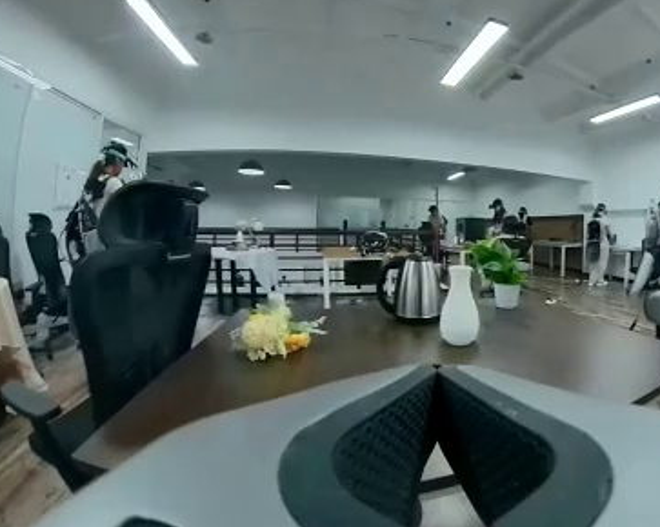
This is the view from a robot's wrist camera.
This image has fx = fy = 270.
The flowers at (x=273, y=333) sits 24.8 in from the camera.
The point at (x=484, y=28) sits 60.1 in from the camera.
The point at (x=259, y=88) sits 146.9 in from the camera.
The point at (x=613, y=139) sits 114.9 in from the camera.
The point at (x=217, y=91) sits 148.5 in from the camera.
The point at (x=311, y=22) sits 112.4 in from the camera.
